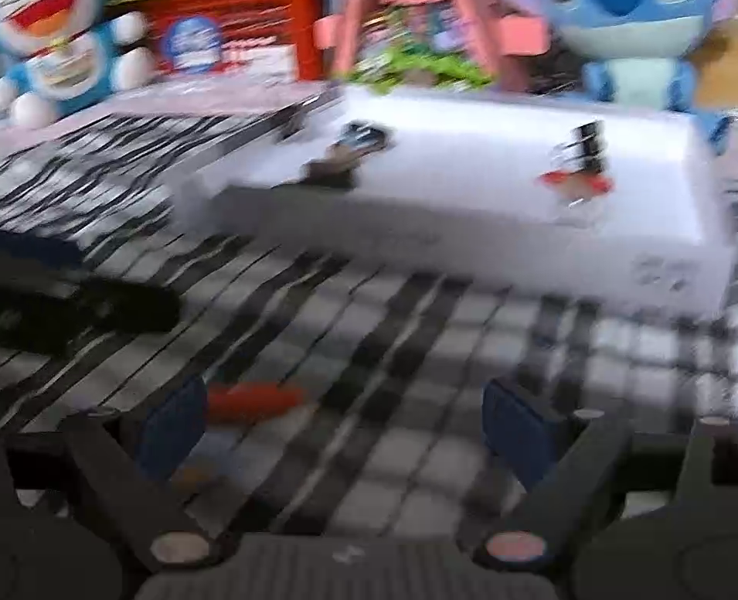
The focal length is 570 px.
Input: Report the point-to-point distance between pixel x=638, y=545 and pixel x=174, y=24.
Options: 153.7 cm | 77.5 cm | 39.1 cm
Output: 77.5 cm
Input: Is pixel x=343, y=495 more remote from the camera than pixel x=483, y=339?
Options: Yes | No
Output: No
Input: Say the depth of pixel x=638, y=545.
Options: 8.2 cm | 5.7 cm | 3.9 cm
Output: 5.7 cm
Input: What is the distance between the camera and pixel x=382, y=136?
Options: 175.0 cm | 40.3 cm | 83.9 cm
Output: 40.3 cm
